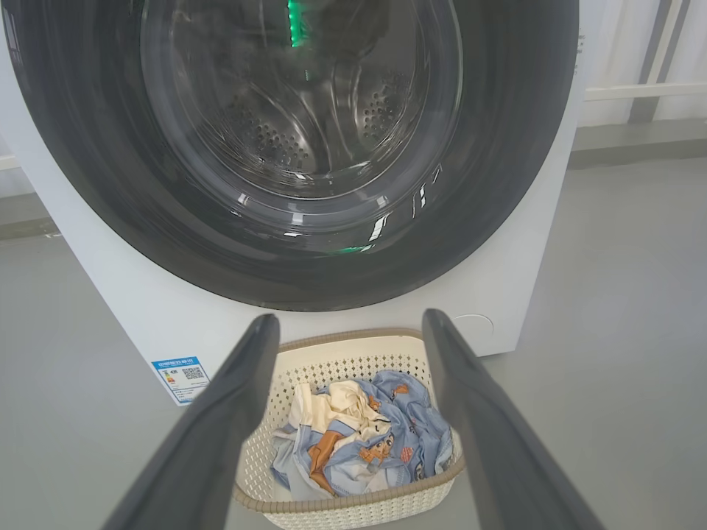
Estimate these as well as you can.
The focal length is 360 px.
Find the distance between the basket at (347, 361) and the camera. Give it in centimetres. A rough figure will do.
Somewhere near 55cm.
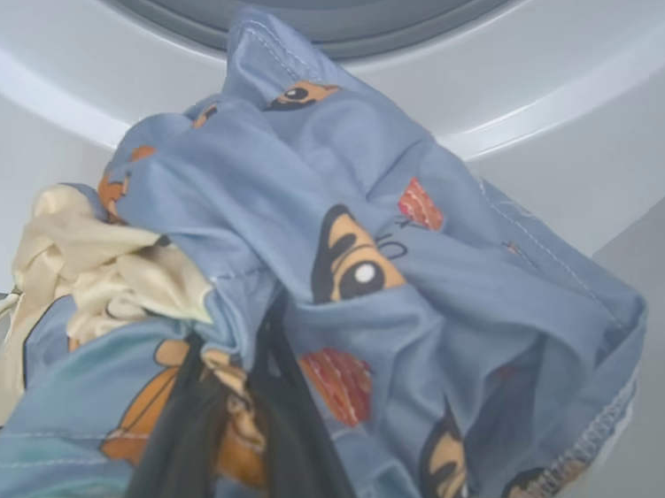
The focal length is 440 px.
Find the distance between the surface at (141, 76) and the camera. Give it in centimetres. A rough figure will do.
Somewhere near 23cm.
